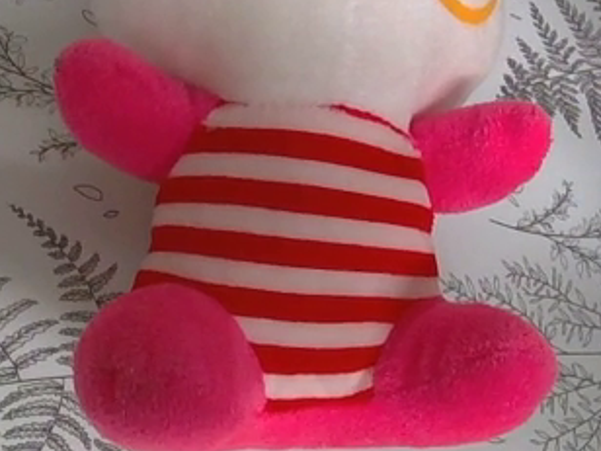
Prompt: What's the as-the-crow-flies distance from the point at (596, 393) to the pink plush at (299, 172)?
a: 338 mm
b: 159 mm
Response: b

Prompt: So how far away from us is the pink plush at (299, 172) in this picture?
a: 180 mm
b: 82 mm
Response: a

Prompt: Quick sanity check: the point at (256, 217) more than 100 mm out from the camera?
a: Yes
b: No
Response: a

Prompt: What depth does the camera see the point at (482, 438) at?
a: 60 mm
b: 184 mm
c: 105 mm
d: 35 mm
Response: b

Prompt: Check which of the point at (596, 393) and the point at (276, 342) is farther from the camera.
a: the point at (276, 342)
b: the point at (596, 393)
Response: b

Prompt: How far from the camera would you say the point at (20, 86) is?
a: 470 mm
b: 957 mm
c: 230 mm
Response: c

